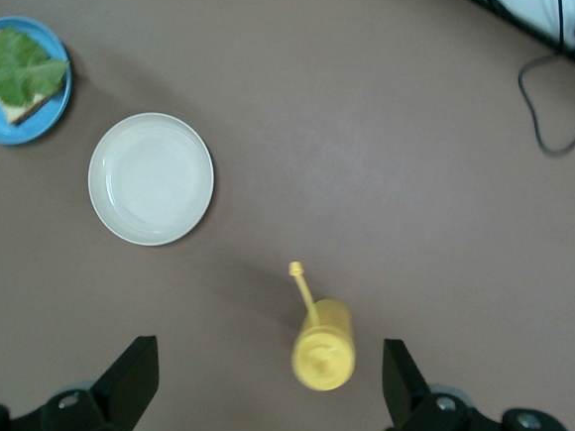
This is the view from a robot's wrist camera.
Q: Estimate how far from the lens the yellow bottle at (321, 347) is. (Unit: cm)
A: 40.1 centimetres.
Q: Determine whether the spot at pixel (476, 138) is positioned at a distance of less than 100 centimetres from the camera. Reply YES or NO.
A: YES.
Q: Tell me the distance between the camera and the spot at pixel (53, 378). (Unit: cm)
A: 62.9 centimetres.
